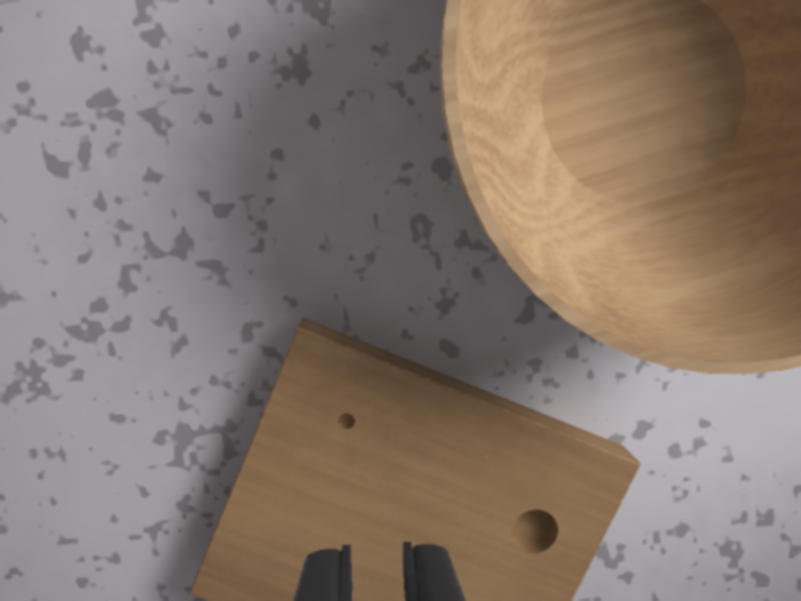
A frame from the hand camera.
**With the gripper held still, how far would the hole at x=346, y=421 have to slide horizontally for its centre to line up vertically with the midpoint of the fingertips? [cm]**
1.7

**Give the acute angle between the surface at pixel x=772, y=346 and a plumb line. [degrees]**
5

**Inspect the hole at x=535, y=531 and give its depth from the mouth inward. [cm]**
0.7

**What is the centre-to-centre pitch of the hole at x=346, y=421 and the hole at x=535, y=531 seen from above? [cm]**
6.8

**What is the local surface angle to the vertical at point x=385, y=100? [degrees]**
90

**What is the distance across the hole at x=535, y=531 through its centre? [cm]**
1.5

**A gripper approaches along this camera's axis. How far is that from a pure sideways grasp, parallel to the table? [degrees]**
79

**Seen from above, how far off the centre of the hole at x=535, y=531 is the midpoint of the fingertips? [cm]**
7.2

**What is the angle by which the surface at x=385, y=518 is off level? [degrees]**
0

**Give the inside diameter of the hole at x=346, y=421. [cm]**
0.5

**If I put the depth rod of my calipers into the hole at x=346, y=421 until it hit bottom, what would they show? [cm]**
0.3

